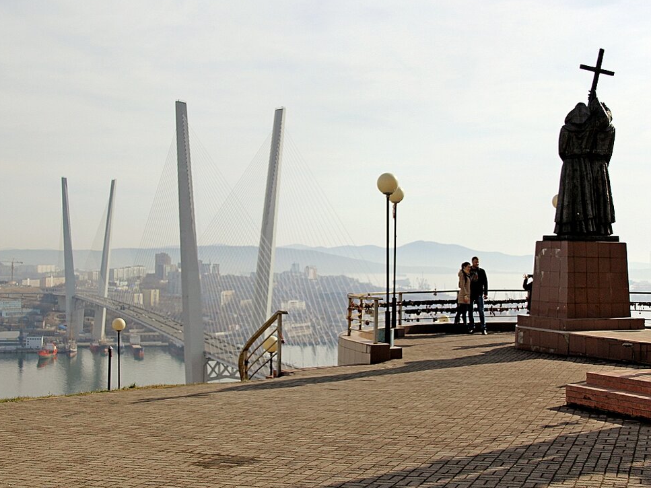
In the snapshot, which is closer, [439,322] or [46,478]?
[46,478]

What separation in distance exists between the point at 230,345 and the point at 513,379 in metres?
18.9

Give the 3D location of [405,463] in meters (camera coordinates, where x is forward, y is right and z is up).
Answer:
(5.07, 0.52, -1.43)

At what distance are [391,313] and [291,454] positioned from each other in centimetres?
880

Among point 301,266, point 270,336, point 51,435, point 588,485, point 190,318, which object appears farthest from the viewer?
point 301,266

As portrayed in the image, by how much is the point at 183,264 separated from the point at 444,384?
58.5 ft

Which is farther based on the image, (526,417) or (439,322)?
(439,322)

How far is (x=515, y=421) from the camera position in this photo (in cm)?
651

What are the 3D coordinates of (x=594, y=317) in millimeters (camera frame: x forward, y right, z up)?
(11663, 4011, -1094)

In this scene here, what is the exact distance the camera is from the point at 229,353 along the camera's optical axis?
2620 cm

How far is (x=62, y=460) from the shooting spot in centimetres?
517

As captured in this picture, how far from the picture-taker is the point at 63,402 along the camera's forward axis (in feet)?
25.5

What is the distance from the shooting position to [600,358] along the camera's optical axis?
10658 millimetres

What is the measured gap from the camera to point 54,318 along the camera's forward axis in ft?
154

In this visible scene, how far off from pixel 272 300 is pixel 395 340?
2203 cm

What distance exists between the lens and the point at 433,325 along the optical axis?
15287 mm

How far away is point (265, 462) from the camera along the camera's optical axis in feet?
16.8

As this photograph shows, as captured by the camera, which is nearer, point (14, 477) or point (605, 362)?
point (14, 477)

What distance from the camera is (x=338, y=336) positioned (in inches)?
501

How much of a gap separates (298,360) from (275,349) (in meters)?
12.5

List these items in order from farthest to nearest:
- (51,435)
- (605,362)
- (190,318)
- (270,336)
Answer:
(190,318), (270,336), (605,362), (51,435)

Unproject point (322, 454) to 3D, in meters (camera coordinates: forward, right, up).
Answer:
(5.35, -0.02, -1.45)

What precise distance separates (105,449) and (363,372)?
4.89 meters
